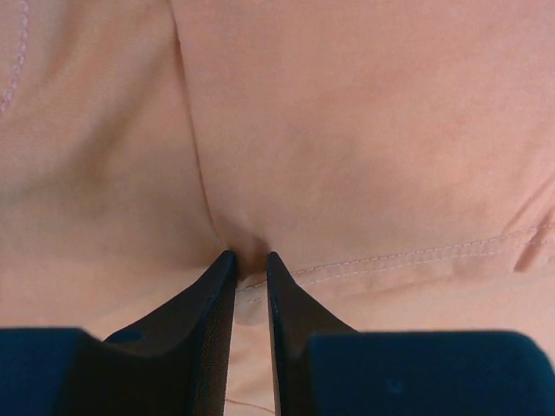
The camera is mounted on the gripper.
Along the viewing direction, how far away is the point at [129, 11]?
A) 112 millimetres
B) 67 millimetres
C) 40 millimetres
A
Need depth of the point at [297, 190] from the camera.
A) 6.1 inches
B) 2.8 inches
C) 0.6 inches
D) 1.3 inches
A
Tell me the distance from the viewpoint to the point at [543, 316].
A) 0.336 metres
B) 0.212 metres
B
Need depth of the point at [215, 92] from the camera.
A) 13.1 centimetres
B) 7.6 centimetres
A
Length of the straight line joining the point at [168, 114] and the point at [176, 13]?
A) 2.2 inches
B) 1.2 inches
B
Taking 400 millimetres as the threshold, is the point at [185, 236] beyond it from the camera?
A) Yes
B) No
B
